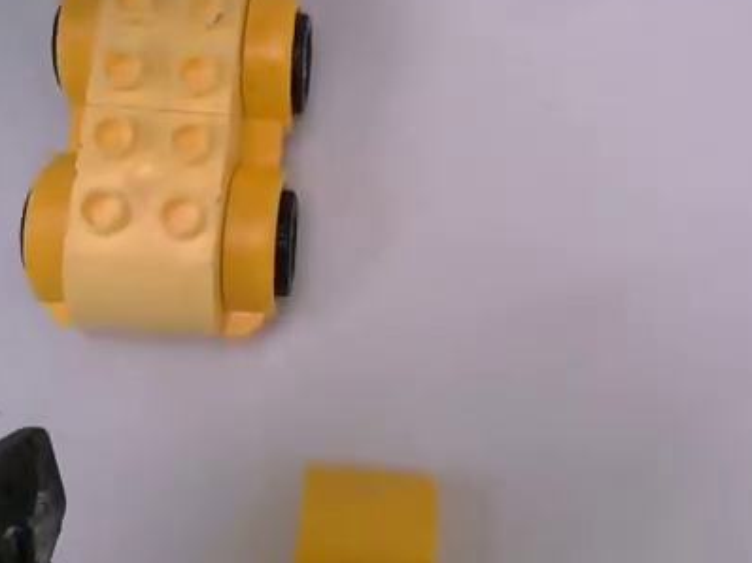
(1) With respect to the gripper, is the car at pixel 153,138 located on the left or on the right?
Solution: left
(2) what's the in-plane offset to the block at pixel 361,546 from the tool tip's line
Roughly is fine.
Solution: left: 1 centimeter / down: 7 centimeters
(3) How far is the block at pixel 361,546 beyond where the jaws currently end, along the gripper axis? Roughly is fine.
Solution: about 4 centimeters
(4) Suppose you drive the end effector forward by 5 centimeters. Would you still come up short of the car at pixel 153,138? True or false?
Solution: true
